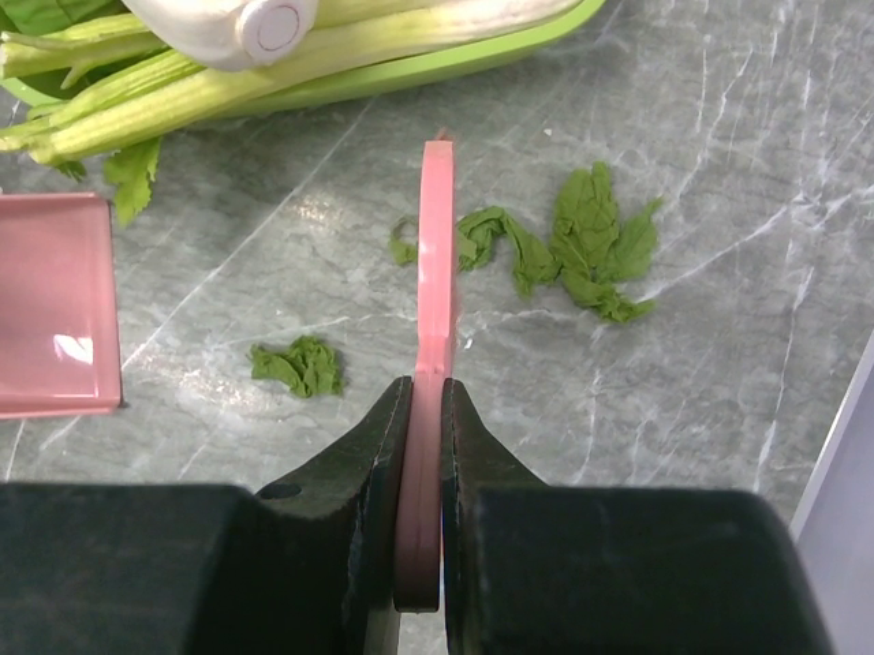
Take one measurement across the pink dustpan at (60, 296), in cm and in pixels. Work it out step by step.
Actual span ≈ 14.8 cm
Endpoints: (60, 194), (60, 415)
Apparent span = 415 - 194 = 221 px
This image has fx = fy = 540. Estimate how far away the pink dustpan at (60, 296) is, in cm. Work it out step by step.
Depth = focal length * actual span / apparent span = 540 * 14.8 / 221 = 36.2 cm
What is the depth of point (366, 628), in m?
0.068
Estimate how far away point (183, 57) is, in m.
0.251
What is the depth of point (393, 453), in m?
0.092
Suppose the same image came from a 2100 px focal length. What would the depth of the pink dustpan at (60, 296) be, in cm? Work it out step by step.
Depth = focal length * actual span / apparent span = 2100 * 14.8 / 221 = 140.6 cm
